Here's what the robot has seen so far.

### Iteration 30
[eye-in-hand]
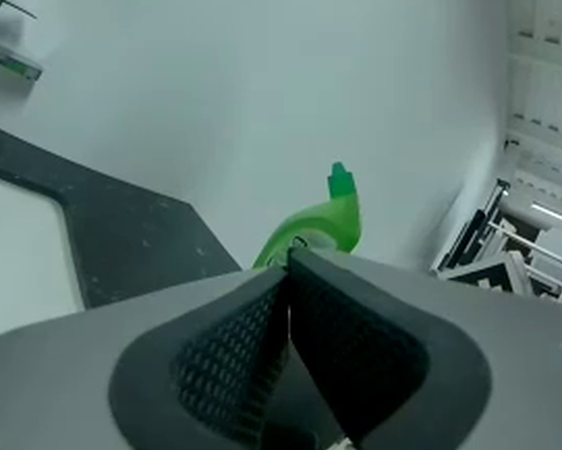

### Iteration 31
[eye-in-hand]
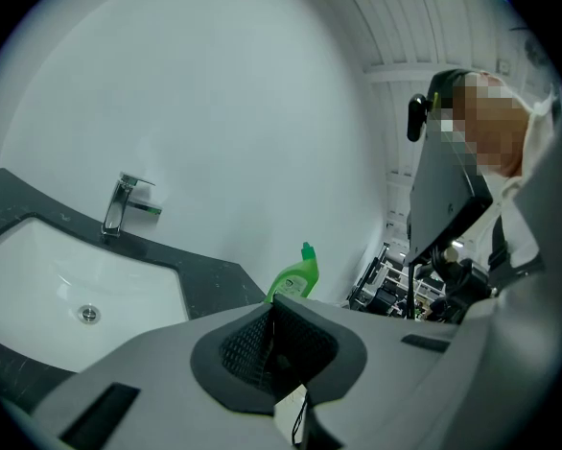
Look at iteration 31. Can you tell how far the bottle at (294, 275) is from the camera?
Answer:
Roughly 12.5 inches.
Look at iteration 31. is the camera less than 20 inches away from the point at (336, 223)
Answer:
No.
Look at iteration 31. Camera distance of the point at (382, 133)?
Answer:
Roughly 57.8 inches.
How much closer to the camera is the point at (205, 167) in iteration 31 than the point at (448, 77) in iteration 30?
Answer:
34.0 inches.
